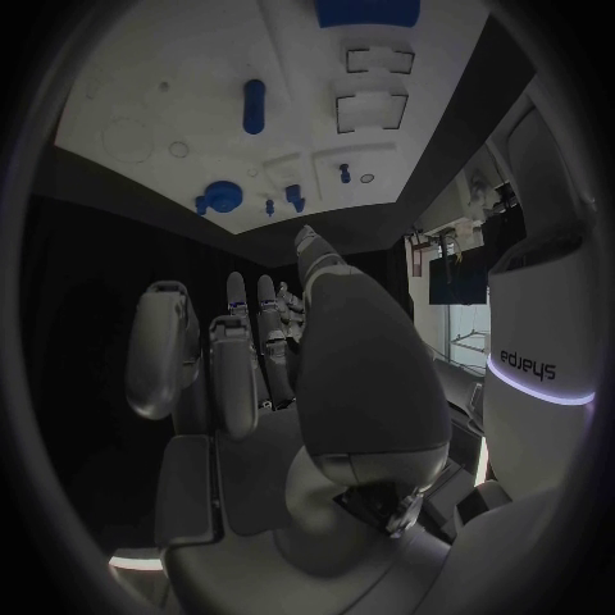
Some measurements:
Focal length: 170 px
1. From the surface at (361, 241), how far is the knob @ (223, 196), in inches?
19.5in
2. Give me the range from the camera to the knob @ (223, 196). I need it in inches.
8.6in
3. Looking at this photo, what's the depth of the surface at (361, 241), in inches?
23.0in
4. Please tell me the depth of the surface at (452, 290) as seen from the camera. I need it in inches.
42.2in
